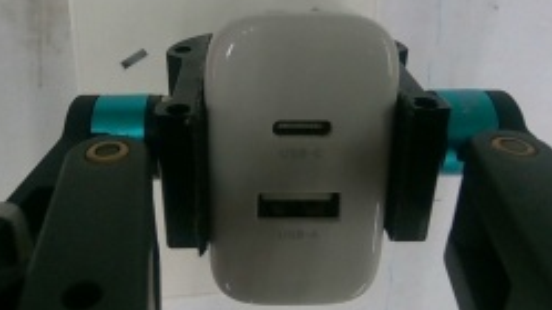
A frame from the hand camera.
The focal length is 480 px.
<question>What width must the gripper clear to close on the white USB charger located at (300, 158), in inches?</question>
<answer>1.3 in, roughly.</answer>
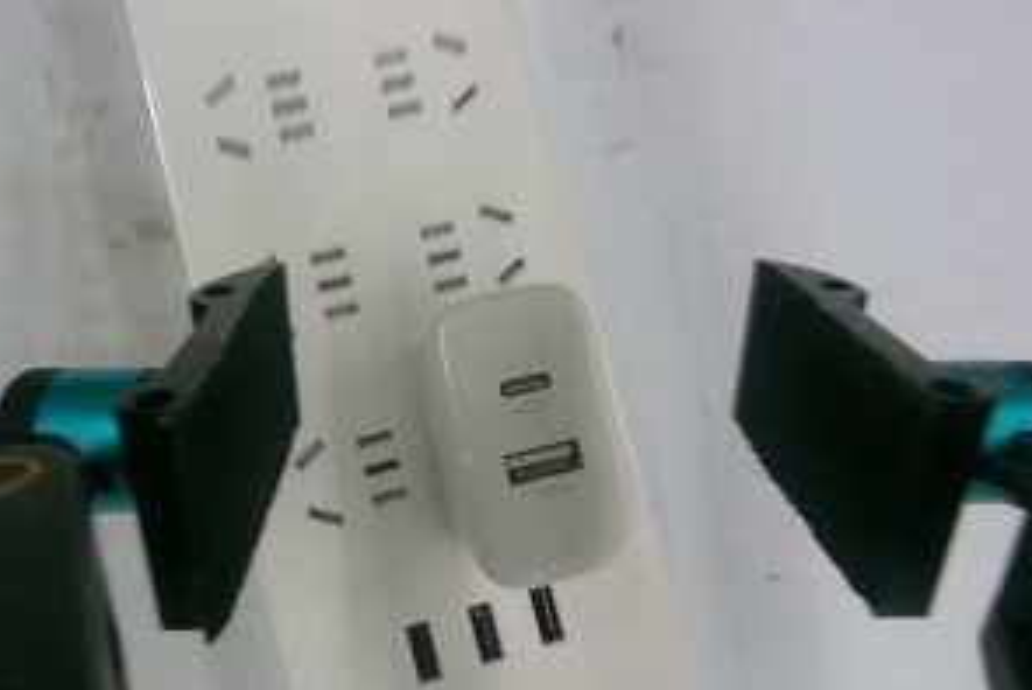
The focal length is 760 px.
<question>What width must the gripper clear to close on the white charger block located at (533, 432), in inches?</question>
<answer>1.3 in, roughly.</answer>
